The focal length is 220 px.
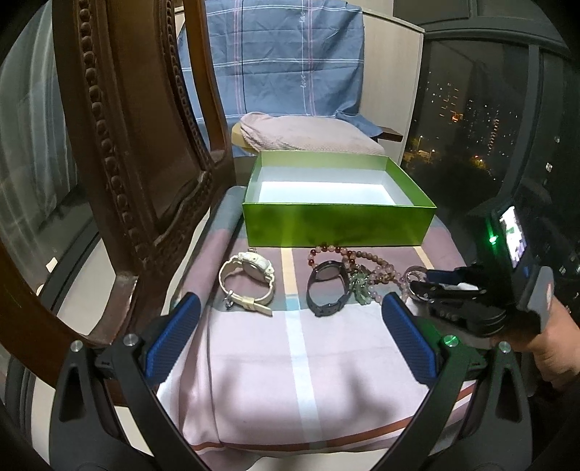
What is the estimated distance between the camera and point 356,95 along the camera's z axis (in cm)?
93.0

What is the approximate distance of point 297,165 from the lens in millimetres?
443

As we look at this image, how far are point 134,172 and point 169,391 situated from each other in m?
0.176

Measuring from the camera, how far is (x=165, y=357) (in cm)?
6.6

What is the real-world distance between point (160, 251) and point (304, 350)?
0.538 feet

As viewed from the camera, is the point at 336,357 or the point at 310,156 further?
the point at 310,156

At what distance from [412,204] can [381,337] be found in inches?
9.31

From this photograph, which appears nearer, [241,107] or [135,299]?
[135,299]

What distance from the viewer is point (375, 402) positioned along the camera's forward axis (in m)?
0.147

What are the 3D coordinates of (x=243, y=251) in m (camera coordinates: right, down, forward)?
(-0.064, 0.029, 0.304)

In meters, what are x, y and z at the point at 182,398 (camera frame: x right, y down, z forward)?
(-0.095, 0.149, 0.137)

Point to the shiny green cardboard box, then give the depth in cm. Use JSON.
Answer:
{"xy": [337, 225], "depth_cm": 28.9}

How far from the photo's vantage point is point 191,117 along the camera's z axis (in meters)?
0.232

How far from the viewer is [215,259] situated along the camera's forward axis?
0.807 ft

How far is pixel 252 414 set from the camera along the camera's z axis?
14.1 cm

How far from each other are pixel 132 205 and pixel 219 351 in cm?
15.6

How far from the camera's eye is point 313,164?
1.453 feet

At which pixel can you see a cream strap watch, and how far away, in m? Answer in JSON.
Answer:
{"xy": [250, 279], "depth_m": 0.266}

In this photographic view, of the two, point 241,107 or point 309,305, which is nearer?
point 309,305
